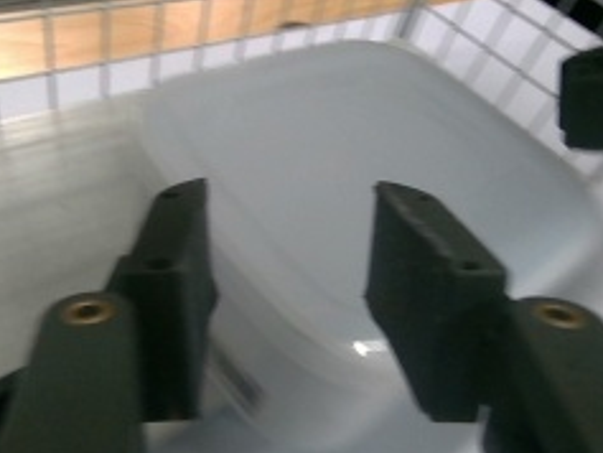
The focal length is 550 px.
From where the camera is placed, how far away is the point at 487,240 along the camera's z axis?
0.517 feet

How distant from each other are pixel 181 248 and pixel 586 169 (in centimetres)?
33.7

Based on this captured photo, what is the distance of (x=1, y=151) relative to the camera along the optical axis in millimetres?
214

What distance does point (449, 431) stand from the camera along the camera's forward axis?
20.2 centimetres

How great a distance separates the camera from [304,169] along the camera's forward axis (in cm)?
15.8

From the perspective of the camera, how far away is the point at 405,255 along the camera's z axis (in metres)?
0.093

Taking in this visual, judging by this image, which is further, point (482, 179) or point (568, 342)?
point (482, 179)

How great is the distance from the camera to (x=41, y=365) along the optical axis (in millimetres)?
62

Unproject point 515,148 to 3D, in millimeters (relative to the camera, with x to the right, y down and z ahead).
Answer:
(72, -26, 194)

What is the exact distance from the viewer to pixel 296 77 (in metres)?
0.189

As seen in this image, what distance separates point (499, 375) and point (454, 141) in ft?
0.413

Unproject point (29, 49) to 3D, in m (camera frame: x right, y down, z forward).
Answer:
(-0.149, -0.097, 0.292)

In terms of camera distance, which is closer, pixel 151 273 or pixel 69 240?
pixel 151 273

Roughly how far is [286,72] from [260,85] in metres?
0.013

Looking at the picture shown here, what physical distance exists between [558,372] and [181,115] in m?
0.126

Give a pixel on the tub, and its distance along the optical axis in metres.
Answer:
[352,153], 0.169 metres

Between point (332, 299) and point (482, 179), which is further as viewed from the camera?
point (482, 179)

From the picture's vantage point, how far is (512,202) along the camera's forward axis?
0.568 feet
